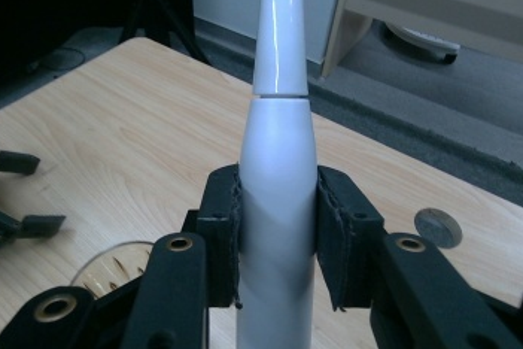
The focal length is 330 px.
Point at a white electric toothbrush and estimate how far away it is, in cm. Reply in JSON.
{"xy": [277, 158], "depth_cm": 8.8}
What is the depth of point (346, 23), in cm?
138.2
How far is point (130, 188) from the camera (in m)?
0.37
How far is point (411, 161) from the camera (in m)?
0.41
